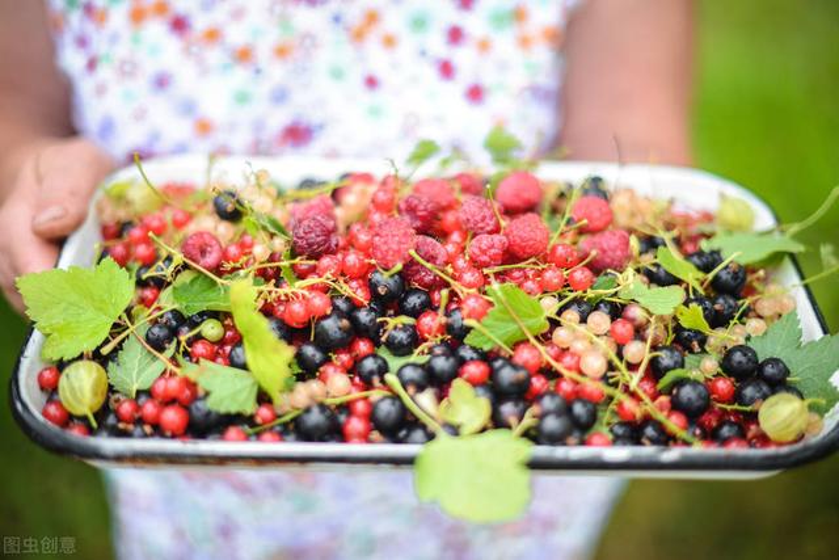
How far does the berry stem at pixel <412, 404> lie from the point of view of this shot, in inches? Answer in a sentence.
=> Looking through the camera, the berry stem at pixel <412, 404> is about 19.0 in away.
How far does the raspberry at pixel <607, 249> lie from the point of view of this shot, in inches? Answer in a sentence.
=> Looking through the camera, the raspberry at pixel <607, 249> is about 21.5 in away.
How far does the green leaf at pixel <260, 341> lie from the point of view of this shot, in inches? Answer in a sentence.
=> Looking through the camera, the green leaf at pixel <260, 341> is about 19.0 in away.
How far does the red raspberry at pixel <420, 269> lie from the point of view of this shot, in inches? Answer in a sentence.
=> Looking through the camera, the red raspberry at pixel <420, 269> is about 20.7 in away.
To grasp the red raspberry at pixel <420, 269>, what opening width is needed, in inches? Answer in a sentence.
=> The physical width of the red raspberry at pixel <420, 269> comes out to 0.6 in.
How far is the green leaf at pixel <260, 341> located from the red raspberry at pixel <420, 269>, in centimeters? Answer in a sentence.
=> The estimated distance from the red raspberry at pixel <420, 269> to the green leaf at pixel <260, 341> is 8.4 cm.
